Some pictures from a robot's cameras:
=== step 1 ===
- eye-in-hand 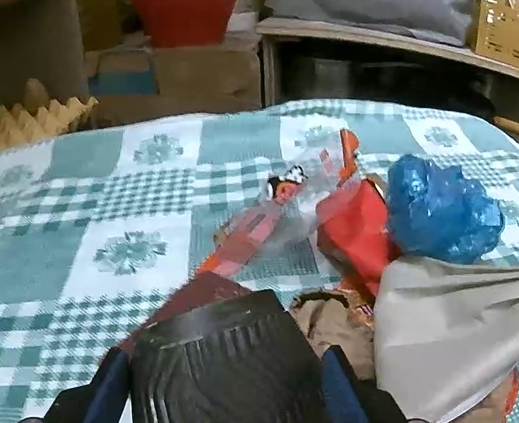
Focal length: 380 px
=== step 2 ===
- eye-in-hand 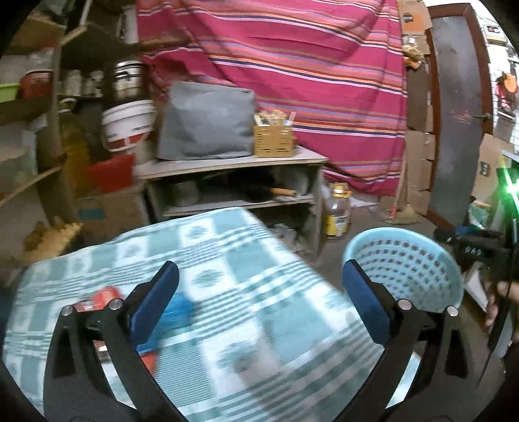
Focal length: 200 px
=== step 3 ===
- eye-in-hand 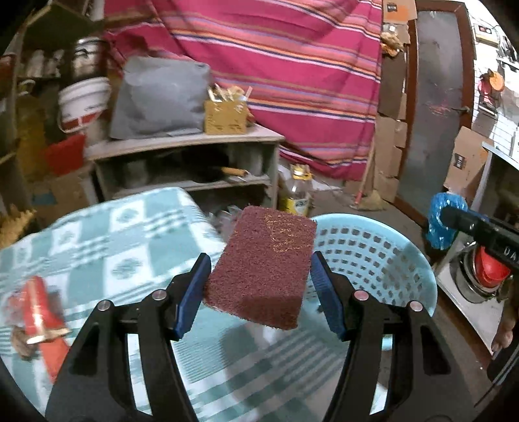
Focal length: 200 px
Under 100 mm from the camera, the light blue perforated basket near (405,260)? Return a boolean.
False
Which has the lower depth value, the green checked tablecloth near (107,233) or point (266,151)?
The green checked tablecloth near (107,233)
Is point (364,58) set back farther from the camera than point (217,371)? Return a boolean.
True
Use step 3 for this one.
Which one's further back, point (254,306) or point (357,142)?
Point (357,142)
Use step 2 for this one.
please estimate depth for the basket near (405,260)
About 356 mm
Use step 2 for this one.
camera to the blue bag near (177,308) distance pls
About 212 mm
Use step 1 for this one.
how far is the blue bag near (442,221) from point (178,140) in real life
About 282 mm
